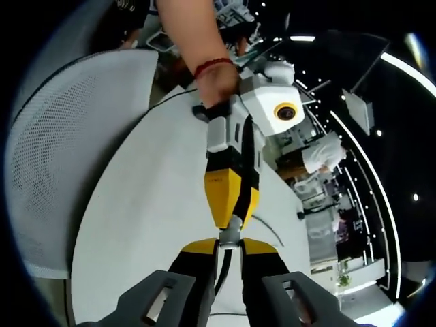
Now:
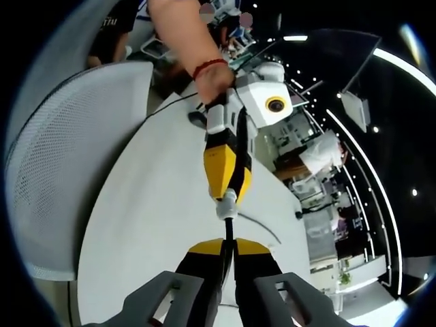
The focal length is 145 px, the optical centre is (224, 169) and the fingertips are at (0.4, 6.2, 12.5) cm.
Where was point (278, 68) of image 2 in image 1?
[288, 69]
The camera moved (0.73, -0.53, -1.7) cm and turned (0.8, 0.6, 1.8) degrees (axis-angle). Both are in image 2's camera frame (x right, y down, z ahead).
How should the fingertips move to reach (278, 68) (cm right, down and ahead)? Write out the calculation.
Same point in image 1: (288, 69)
Lens distortion: too large to triangulate
Estimated depth ≈ 14.8 cm
Right of the camera ≈ 7.1 cm
Down from the camera ≈ -13.4 cm
From the fingertips = (right, down, depth) − fingertips = (7.1, -13.4, 14.8) − (0.4, 6.2, 12.5) = (6.7, -19.6, 2.3) cm
Between the fingers? no
